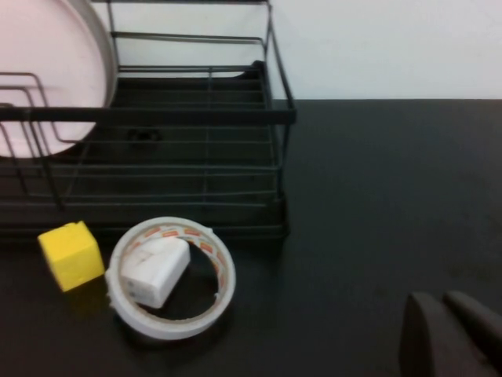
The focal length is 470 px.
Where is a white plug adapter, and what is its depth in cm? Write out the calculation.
Position in the image: (155, 270)
Edges: (130, 252), (177, 281)
Span in the image = sqrt((177 - 130)^2 + (281 - 252)^2) = 55 px
Physical span: about 4.4 cm
Distance = focal length * physical span / span in the image = 470 * 4.4 / 55 = 37.6 cm
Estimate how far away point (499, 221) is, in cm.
48.4
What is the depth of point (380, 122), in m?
0.622
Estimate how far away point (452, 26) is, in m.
0.646
